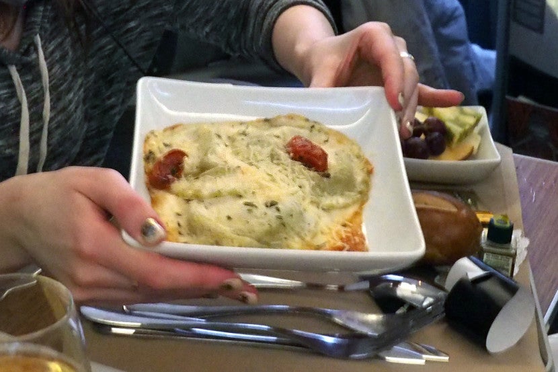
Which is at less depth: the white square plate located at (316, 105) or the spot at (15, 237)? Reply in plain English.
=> the spot at (15, 237)
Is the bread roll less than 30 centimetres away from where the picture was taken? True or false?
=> false
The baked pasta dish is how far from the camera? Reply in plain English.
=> Roughly 50.6 centimetres from the viewpoint.
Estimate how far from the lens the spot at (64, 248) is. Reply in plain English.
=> 46.8 centimetres from the camera.
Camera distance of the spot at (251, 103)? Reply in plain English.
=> The spot at (251, 103) sits about 57.8 centimetres away.
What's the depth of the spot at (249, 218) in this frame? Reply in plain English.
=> I'd estimate 48.0 centimetres.
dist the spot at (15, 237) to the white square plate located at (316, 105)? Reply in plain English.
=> Best guess: 20.6 centimetres.
